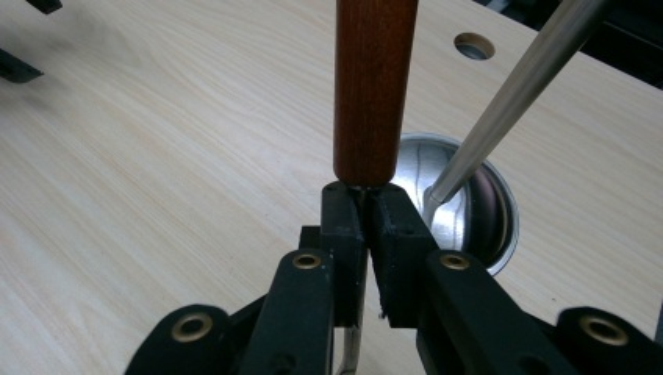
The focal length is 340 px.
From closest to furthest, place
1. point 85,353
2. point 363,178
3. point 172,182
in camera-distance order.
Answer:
point 363,178 < point 85,353 < point 172,182

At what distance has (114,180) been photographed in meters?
0.282

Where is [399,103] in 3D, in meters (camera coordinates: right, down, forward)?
(0.017, -0.020, 0.082)

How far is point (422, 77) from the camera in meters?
0.367

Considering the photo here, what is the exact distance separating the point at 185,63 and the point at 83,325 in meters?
0.256

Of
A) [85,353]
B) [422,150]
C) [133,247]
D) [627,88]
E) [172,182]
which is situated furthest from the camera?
[627,88]

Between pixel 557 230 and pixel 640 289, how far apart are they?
72mm

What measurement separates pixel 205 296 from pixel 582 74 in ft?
1.502

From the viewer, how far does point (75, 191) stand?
0.275 metres

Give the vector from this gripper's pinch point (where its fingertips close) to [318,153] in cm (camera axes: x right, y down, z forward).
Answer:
(-2.0, -3.7, 19.7)

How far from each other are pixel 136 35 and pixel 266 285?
0.313 m

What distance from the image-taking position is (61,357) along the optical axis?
21.9 centimetres

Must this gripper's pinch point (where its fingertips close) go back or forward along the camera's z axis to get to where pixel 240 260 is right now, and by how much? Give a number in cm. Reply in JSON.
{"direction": "forward", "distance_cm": 14.6}

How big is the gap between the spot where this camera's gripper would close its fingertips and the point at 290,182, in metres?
0.187

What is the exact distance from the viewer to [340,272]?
77 millimetres

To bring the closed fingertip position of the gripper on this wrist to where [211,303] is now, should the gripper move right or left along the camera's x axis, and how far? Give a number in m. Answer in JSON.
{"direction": "left", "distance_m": 0.095}

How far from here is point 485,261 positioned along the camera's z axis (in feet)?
0.882

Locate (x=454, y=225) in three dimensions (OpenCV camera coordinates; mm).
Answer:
(102, 32, 281)

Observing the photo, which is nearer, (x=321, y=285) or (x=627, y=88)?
(x=321, y=285)

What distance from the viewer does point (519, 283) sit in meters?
0.265

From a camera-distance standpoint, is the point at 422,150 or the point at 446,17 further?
the point at 446,17

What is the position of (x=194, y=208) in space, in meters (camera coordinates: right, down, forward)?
(-0.110, 0.017, 0.275)

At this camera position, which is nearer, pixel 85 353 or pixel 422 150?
pixel 85 353

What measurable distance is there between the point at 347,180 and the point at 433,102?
0.290 metres

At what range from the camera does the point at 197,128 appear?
31.4cm

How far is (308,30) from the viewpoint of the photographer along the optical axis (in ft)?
1.292

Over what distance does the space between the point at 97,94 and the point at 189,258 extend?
0.651 ft
